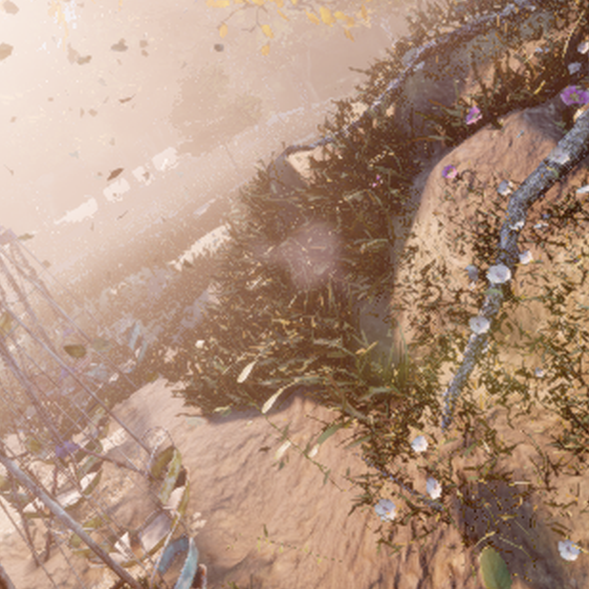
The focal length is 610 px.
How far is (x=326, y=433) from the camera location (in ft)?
35.0

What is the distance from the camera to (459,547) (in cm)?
753

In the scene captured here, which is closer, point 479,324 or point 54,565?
point 479,324

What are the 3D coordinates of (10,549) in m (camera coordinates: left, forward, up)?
(6.31, 13.76, -5.55)

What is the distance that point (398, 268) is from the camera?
38.2ft

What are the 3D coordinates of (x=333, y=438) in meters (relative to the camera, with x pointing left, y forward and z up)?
(-0.58, 11.47, -2.39)

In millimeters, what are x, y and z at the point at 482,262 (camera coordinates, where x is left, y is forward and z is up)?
(-2694, 9678, 557)

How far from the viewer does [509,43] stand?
12111mm

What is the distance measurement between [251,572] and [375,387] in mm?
3358

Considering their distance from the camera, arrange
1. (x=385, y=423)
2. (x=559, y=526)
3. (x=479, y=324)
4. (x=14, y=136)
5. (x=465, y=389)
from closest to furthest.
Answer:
(x=559, y=526), (x=479, y=324), (x=465, y=389), (x=385, y=423), (x=14, y=136)

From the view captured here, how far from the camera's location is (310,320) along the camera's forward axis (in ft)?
43.0

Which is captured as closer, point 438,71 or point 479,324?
point 479,324

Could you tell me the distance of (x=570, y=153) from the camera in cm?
922

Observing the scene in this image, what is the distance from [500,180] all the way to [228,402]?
7.71m

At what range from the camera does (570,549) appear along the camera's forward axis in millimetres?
6664

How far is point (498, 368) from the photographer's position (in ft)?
29.7

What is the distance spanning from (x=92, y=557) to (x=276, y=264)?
6439 millimetres

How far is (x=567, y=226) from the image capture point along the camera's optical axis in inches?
339

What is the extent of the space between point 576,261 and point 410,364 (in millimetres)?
3744

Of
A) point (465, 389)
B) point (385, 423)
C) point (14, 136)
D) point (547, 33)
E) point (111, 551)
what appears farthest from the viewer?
point (14, 136)

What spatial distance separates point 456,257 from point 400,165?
325cm

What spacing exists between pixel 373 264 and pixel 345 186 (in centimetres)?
201

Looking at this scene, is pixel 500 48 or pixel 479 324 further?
pixel 500 48
